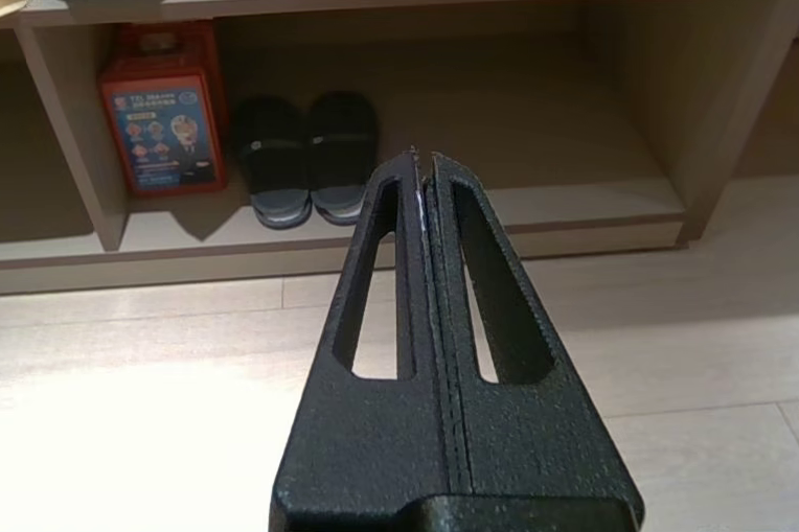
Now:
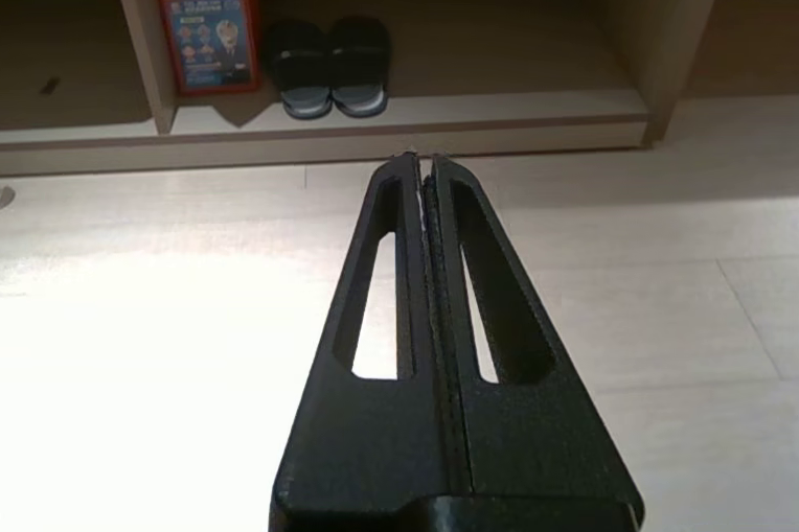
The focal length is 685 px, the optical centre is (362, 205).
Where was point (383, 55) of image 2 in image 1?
[371, 144]
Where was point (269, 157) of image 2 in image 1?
[238, 271]
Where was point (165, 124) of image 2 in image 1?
[113, 239]
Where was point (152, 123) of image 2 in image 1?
[96, 238]
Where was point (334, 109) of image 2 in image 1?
[314, 215]
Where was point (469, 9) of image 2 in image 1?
[468, 76]
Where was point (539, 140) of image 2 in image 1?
[556, 244]
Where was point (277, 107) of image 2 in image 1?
[247, 212]
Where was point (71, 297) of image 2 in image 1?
out of view
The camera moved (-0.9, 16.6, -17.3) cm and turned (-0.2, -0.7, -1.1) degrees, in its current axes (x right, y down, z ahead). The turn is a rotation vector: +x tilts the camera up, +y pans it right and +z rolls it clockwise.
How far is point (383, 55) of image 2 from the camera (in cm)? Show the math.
In image 1: (371, 144)
Lens distortion: small
Corrected for the turn = (371, 144) rotated by (0.2, 0.7, 1.1) degrees = (381, 142)
Shift in y = 142 - 55 = 87 px
Pixels from centre = 142 - 205 = -63 px
Depth = (focal length * move down - pixels from centre * move ahead) / shift = (685 * 16.6 - (-63) * (-17.3)) / 87 = (11371 - 1089.9) / 87 = 10281.1 / 87 = 118.2 cm
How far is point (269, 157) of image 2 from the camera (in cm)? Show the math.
In image 1: (238, 271)
Lens distortion: small
Corrected for the turn = (238, 271) rotated by (0.2, 0.7, 1.1) degrees = (245, 266)
Shift in y = 266 - 157 = 109 px
Pixels from centre = 266 - 205 = 61 px
Depth = (focal length * move down - pixels from centre * move ahead) / shift = (685 * 16.6 - 61 * (-17.3)) / 109 = (11371 - (-1055.3)) / 109 = 12426.3 / 109 = 114.0 cm
